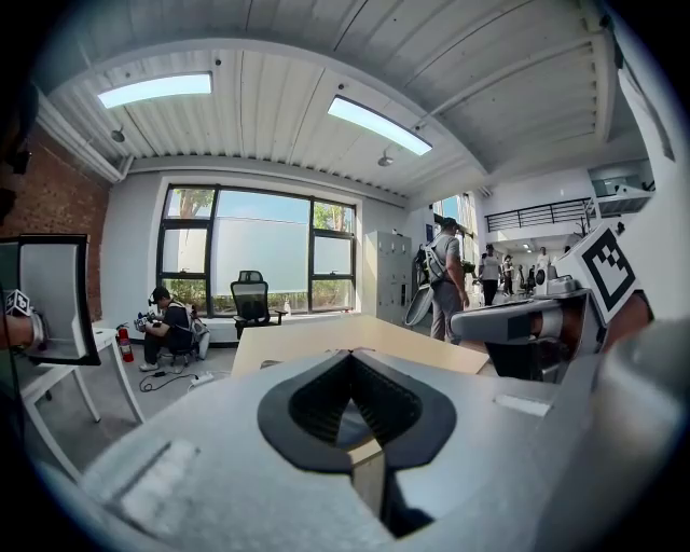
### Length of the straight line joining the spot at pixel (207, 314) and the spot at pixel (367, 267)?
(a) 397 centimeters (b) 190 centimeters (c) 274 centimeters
c

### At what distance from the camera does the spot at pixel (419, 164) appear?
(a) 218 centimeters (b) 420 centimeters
a

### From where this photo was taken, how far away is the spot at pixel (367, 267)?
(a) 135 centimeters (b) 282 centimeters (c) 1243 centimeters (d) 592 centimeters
b

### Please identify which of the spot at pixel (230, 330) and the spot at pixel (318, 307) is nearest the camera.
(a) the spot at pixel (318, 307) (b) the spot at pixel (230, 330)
b

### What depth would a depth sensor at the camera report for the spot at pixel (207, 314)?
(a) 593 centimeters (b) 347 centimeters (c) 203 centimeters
c

